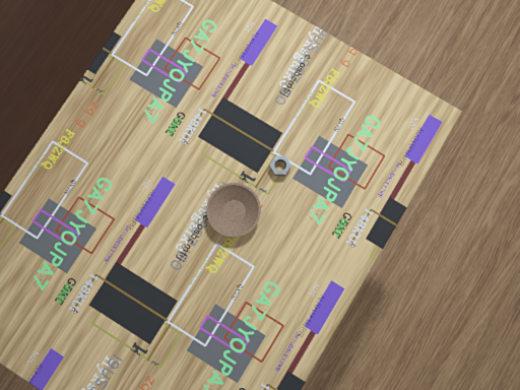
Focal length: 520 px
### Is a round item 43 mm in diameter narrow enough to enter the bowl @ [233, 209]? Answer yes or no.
yes

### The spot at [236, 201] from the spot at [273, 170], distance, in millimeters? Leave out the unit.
84

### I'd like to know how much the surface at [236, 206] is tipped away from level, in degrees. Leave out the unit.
1

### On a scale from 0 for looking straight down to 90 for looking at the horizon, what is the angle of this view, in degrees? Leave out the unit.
8

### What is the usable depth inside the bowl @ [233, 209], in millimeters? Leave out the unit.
24

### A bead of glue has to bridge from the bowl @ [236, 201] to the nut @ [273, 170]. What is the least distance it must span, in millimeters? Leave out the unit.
48

